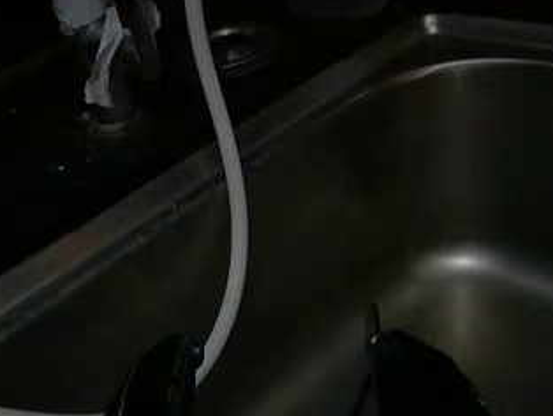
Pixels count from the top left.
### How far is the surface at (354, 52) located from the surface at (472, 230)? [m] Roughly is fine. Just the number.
0.17

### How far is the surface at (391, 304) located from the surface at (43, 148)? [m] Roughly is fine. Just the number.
0.29

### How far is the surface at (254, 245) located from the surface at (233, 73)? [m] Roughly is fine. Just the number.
0.12

